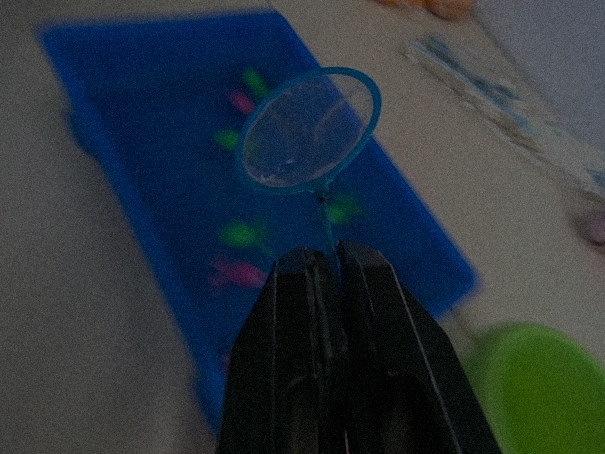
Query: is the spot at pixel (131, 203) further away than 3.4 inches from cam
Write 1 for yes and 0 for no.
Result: 1
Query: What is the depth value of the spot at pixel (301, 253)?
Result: 3.2 inches
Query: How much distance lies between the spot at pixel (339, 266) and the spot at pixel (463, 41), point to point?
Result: 23.1 inches
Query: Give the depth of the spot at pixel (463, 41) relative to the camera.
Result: 21.4 inches
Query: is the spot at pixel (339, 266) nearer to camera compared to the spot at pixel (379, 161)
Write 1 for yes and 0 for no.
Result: 1
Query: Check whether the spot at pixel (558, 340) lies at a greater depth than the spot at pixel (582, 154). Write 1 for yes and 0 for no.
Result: 0
